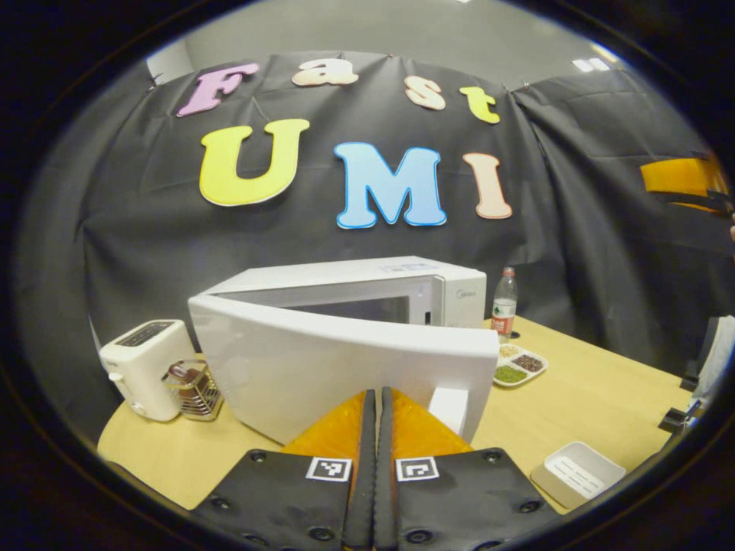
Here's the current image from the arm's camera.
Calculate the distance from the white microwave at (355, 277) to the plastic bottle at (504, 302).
Just about 447mm.
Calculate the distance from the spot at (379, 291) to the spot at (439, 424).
I'd say 261mm.
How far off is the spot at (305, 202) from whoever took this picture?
About 661mm.
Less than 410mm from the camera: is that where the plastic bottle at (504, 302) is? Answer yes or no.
no
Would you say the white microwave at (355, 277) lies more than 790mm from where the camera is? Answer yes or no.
no
